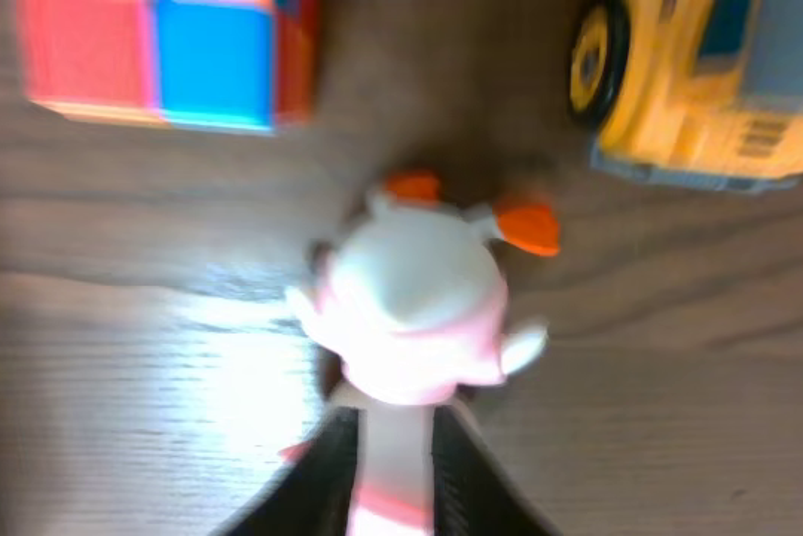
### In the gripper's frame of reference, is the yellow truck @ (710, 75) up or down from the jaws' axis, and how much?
Up 6.6 cm.

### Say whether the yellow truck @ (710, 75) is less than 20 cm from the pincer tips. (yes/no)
Yes.

